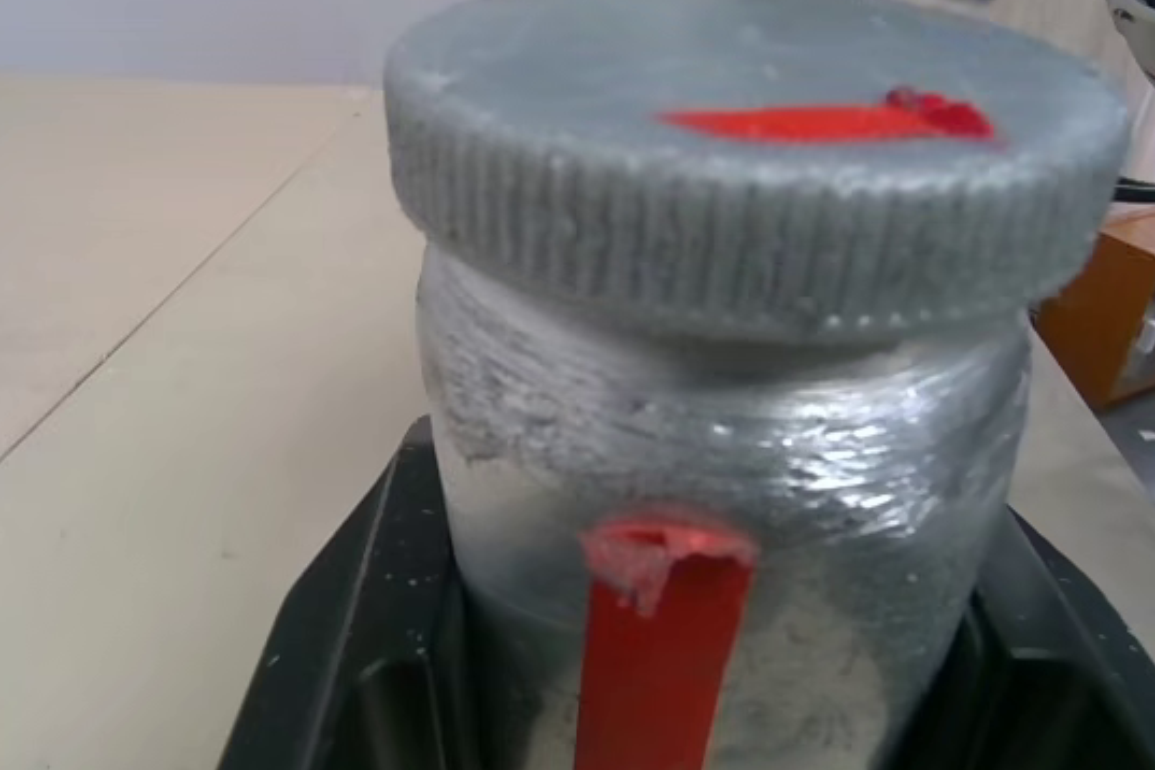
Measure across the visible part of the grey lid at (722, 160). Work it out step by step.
Actual span ≈ 4.8 cm
Endpoints: (392, 160), (1121, 160)
Span in pixels = 1121 - 392 = 729 px
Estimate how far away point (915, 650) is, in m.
0.061
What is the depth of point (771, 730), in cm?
6.0
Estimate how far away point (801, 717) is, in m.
0.060
